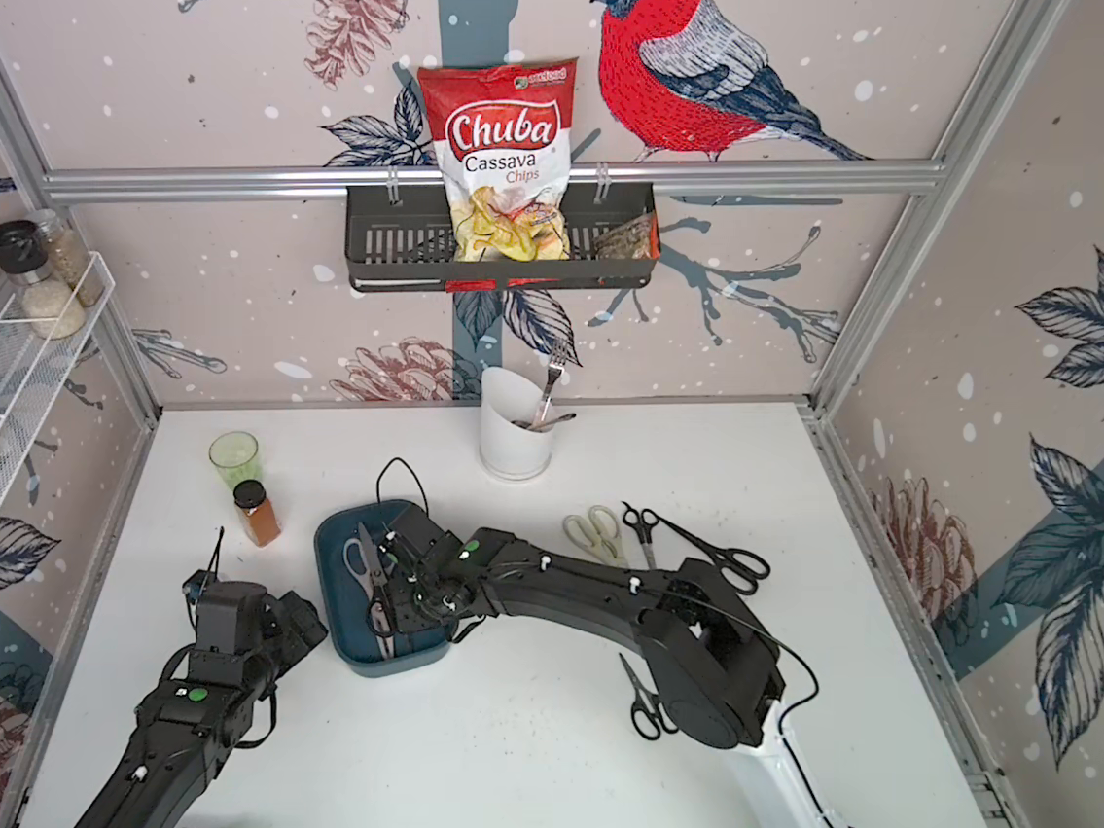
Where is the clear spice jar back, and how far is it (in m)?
(65, 256), 0.860 m
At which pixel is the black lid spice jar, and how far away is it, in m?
(21, 248), 0.788 m
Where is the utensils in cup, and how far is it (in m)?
(556, 350), 1.218 m
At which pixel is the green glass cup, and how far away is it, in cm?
(235, 454), 111.5 cm
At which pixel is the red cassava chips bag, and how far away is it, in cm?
(503, 157), 83.5 cm
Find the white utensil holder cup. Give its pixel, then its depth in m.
(516, 443), 1.060 m
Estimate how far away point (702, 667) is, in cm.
54.0
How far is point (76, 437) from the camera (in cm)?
107.4
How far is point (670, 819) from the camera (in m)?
0.818
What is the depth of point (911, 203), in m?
0.981
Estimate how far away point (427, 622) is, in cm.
84.4
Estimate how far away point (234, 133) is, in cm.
92.7
